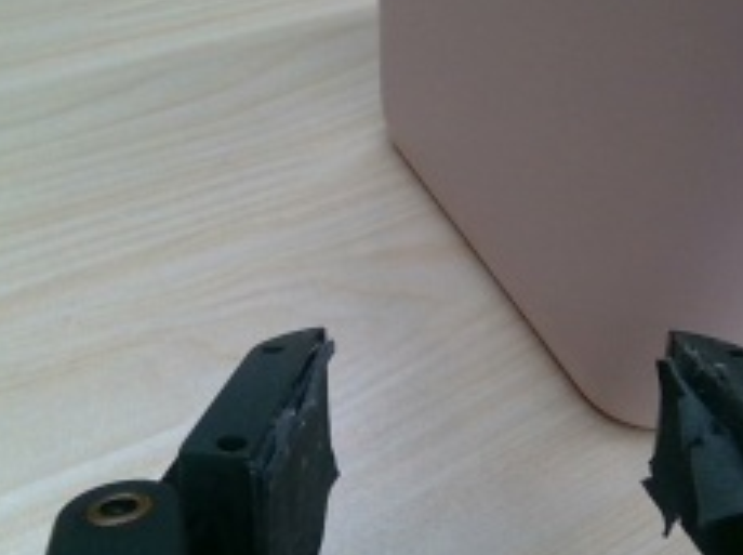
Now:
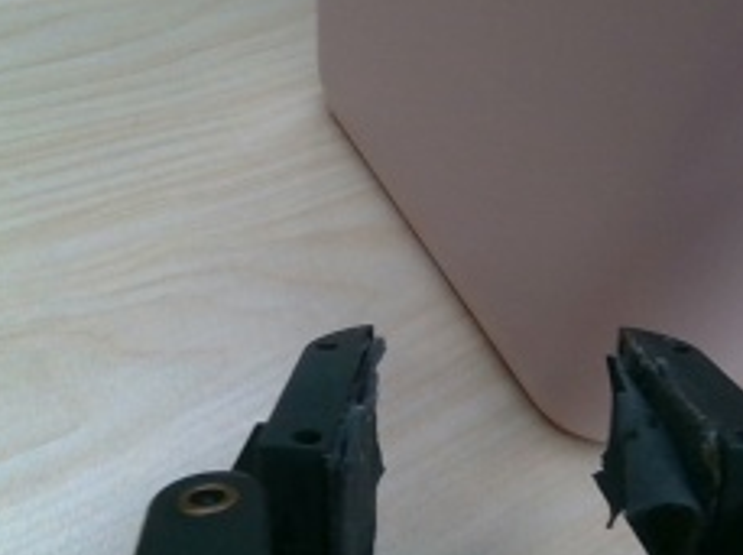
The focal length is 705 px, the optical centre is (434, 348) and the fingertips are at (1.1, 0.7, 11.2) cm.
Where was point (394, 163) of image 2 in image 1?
[452, 185]
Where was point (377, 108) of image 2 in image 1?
[436, 137]
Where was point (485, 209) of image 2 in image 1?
[533, 218]
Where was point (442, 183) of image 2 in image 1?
[495, 199]
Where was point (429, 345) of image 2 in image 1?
[487, 345]
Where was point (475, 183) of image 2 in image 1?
[523, 196]
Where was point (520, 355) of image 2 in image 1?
[569, 351]
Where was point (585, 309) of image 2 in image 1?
[625, 310]
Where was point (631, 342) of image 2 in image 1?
[683, 346]
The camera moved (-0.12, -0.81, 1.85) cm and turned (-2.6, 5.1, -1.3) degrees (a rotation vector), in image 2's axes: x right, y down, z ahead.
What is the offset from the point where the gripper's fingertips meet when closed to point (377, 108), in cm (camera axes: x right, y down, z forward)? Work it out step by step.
In image 1: (436, 137)
Lens distortion: small
With the camera's turn undone = (436, 137) rotated by (2.6, -5.1, 1.3) degrees = (378, 100)
Shift in y = 100 - 108 = -8 px, too small to triangulate
Estimated depth: about 17.8 cm
Right of the camera = (x - centre x) * depth / focal length = (377 - 434) * 17.8 / 705 = -1.4 cm
Down from the camera = (y - centre y) * depth / focal length = (108 - 348) * 17.8 / 705 = -6.1 cm
From the fingertips = (right, down, depth) - fingertips = (-1.4, -6.1, 17.8) - (1.1, 0.7, 11.2) = (-2.5, -6.8, 6.6) cm
Between the fingers? no
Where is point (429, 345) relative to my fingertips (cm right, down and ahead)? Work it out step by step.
In image 1: (487, 345)
Lens distortion: small
With the camera's turn undone = (487, 345) rotated by (2.6, -5.1, 1.3) degrees = (425, 314)
Shift in y = 314 - 345 = -31 px
Pixels from centre = 314 - 348 = -34 px
Depth = (focal length * move down - pixels from centre * move ahead) / shift = (705 * (-0.81) - (-34) * 1.85) / (-31) = (-571.05 - (-62.9)) / (-31) = -508.15 / (-31) = 16.4 cm
Right of the camera = (x - centre x) * depth / focal length = (429 - 434) * 16.4 / 705 = -0.1 cm
Down from the camera = (y - centre y) * depth / focal length = (345 - 348) * 16.4 / 705 = -0.1 cm
From the fingertips = (right, down, depth) - fingertips = (-0.1, -0.1, 16.4) - (1.1, 0.7, 11.2) = (-1.2, -0.8, 5.2) cm
Between the fingers? no
